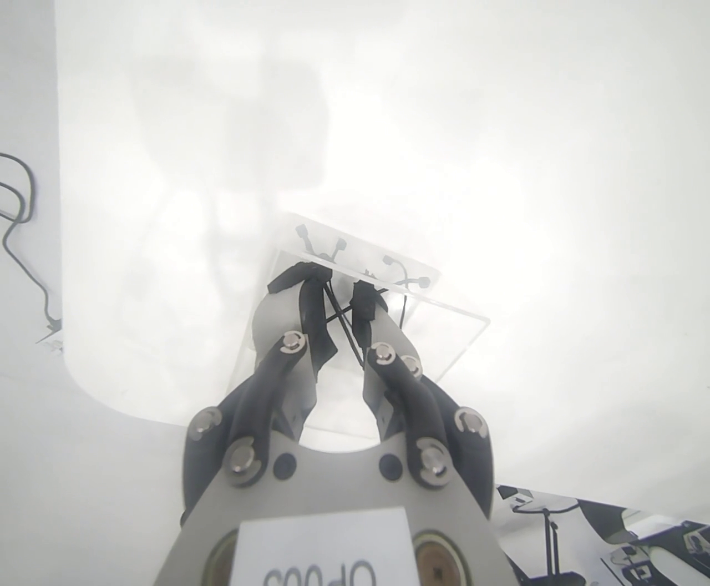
### Roughly how much farther back than the spot at pixel x=518, y=410 is the spot at pixel x=542, y=502?
A: 47.2 in B: 29.8 in C: 74.8 in D: 18.8 in
C: 74.8 in

### For the log: distance between the spot at pixel x=542, y=502 and the spot at pixel x=422, y=14?
A: 278.0 in B: 128.4 in
B: 128.4 in

### For this image, determine the depth of the spot at pixel x=422, y=14.
A: 5.4 in B: 3.4 in
B: 3.4 in

### Guess how far the spot at pixel x=282, y=432 is from the lens.
A: 4.4 in B: 2.9 in
B: 2.9 in

### how far between the spot at pixel x=84, y=341 and the spot at pixel x=282, y=432
A: 4.0 in B: 6.1 in
B: 6.1 in

